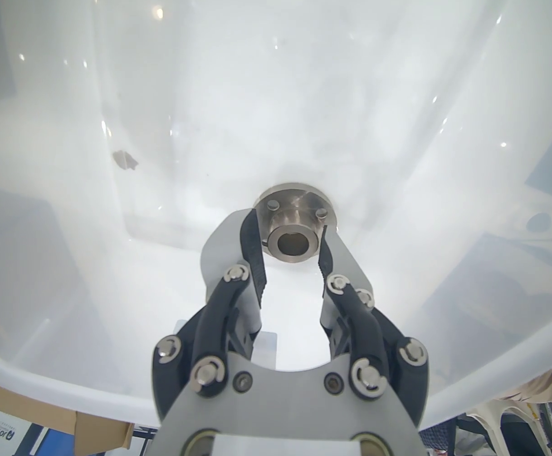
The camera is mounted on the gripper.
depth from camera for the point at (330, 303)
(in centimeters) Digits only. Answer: 8.7
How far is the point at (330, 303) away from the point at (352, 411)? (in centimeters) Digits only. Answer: 3.9
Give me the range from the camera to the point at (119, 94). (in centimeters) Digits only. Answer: 10.2
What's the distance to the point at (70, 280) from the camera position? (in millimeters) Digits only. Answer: 169
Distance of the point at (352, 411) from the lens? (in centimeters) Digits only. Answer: 5.1
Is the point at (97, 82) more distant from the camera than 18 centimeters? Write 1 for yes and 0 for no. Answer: 0
